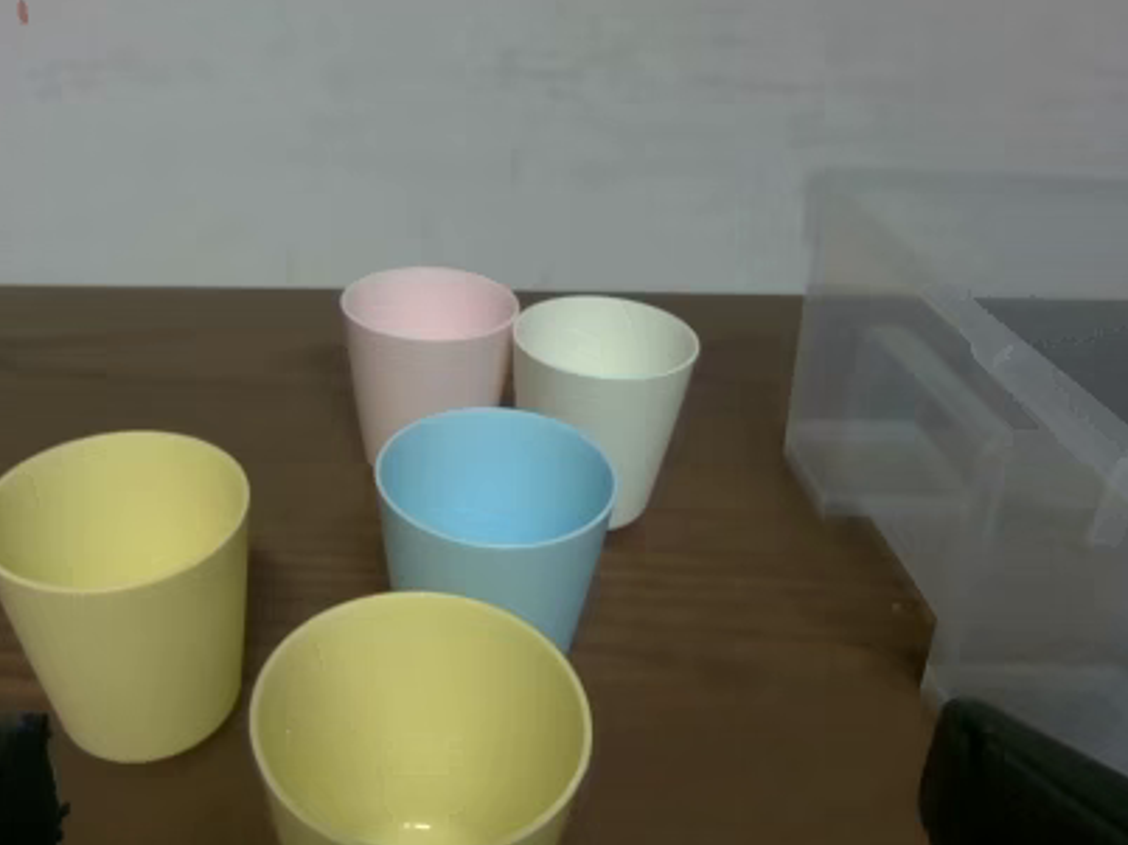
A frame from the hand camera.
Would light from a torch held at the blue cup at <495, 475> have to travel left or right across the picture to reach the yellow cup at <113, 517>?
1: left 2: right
1
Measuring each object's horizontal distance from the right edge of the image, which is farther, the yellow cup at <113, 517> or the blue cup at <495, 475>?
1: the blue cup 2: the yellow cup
2
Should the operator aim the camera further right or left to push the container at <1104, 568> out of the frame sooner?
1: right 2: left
2
